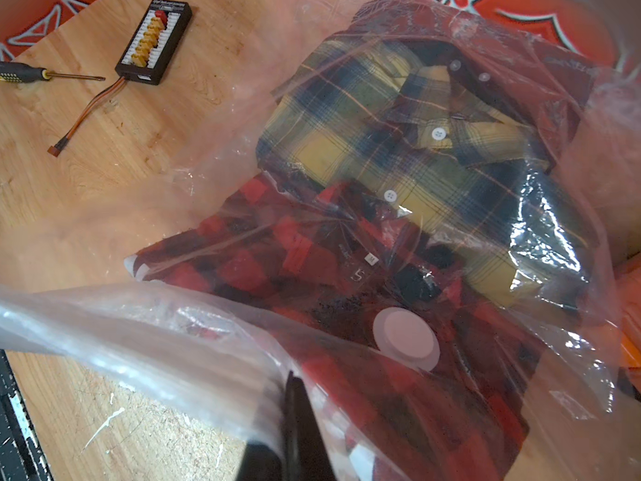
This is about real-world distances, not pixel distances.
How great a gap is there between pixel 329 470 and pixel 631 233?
432 mm

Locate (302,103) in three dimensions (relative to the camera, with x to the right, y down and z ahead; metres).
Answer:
(-0.023, -0.152, 0.359)

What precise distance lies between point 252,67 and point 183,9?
0.524 ft

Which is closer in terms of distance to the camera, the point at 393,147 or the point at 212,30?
the point at 393,147

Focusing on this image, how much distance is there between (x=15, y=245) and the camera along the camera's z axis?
1.209ft

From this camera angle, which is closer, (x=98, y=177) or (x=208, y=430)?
(x=208, y=430)

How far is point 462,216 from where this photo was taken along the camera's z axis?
0.986 ft

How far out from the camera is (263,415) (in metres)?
0.079

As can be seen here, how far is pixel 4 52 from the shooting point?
463mm

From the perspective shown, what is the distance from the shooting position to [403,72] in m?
0.347

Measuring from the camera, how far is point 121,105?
430 millimetres

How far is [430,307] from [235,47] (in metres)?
0.437

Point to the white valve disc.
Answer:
(407, 339)

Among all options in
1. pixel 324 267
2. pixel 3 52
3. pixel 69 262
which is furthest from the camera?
pixel 3 52

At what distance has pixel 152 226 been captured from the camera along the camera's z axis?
37.5cm

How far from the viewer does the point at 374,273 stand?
0.306 metres

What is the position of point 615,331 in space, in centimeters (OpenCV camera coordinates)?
(24.3, 6.9, 29.4)

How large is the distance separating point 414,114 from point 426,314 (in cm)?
18.7
